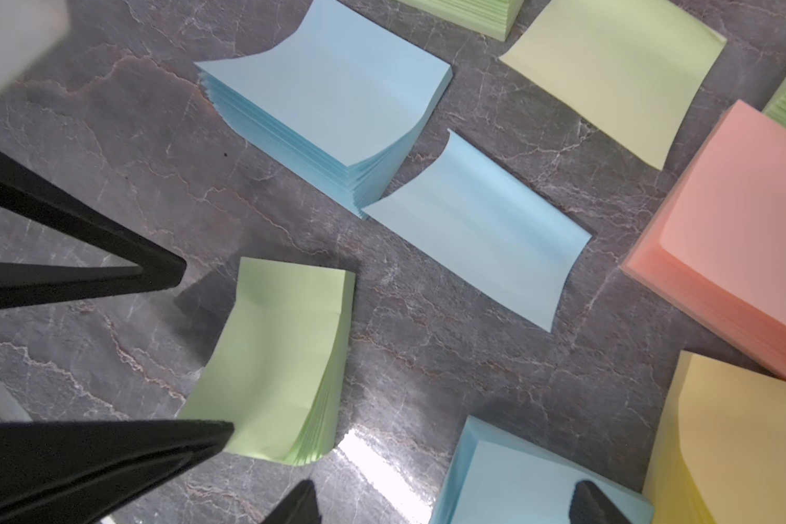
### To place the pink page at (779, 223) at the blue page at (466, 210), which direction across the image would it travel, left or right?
Left

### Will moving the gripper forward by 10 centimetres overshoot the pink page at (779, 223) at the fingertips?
Yes

